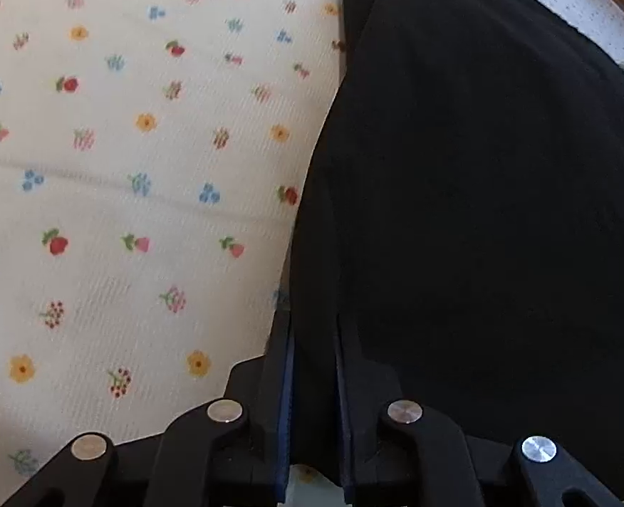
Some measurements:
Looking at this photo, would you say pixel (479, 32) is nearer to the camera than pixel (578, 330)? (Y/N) N.
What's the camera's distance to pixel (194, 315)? 11.6 cm.
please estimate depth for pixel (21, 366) 8.9 cm.
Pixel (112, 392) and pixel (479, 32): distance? 22.8 cm.
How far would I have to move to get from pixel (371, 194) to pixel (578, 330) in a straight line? 11.8 cm.
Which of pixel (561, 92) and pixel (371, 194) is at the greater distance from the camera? Pixel (561, 92).
